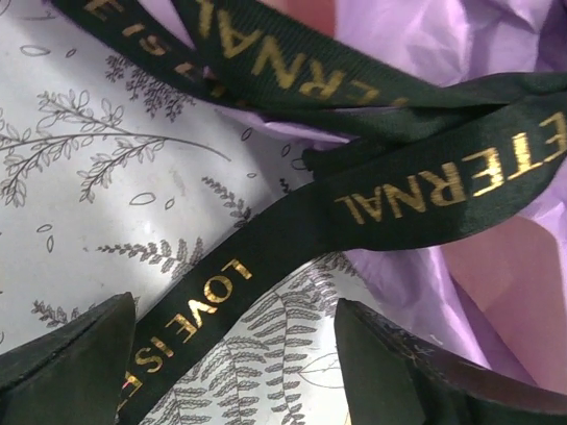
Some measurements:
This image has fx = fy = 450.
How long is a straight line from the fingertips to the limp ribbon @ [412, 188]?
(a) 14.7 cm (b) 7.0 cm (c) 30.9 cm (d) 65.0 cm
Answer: b
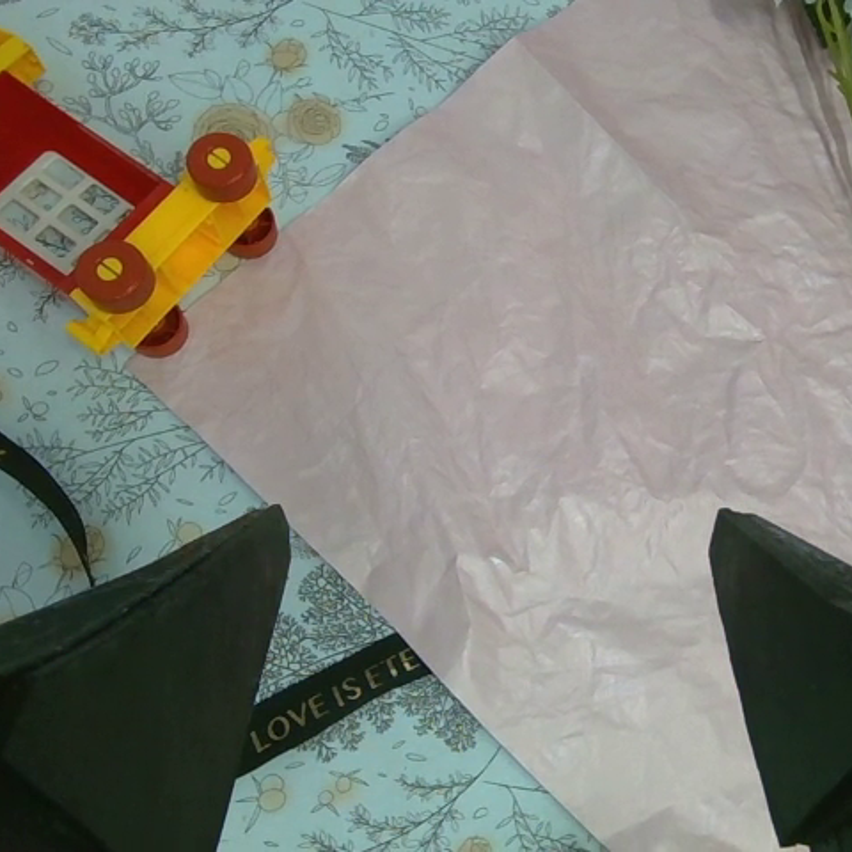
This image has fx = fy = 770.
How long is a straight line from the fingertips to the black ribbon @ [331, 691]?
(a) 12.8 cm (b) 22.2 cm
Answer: b
